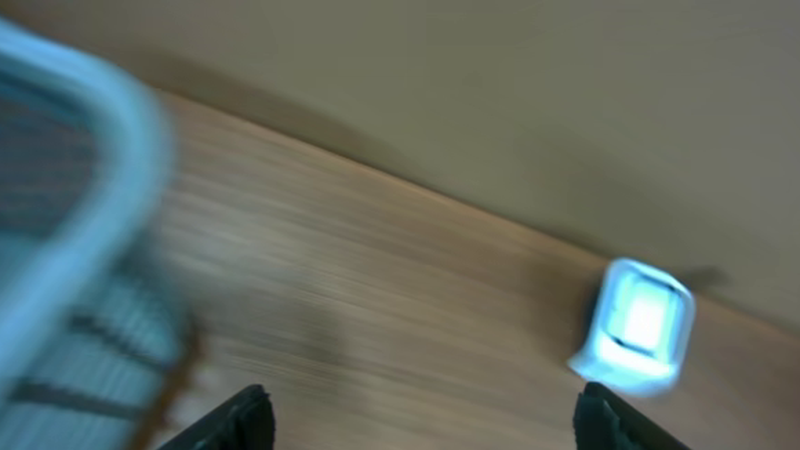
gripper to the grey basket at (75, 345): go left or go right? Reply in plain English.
With the gripper as reference, the grey basket at (75, 345) sits to the left.

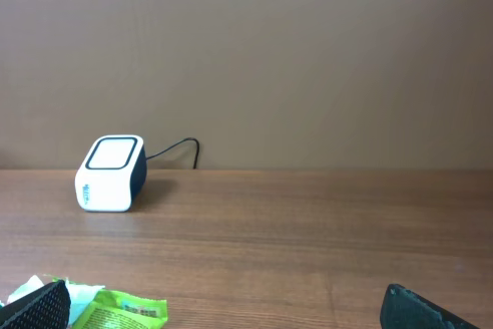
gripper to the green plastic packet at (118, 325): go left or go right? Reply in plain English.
With the gripper as reference, the green plastic packet at (118, 325) sits to the left.

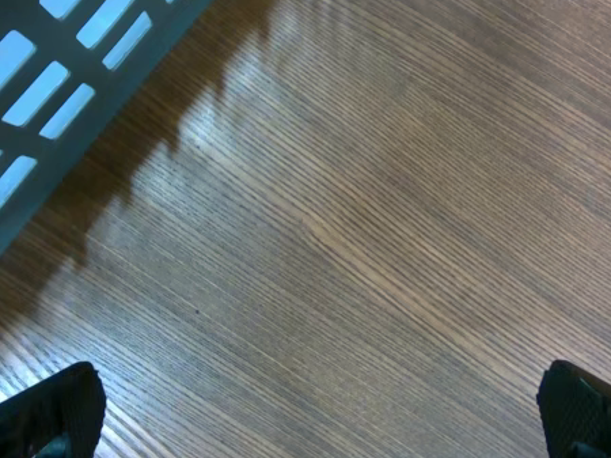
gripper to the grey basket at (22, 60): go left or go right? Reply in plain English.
With the gripper as reference, the grey basket at (22, 60) sits to the left.

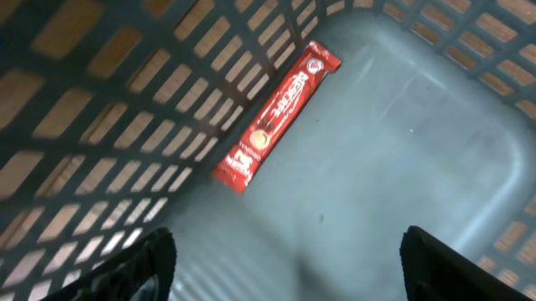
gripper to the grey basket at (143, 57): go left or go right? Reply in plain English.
With the gripper as reference, the grey basket at (143, 57) sits to the left.

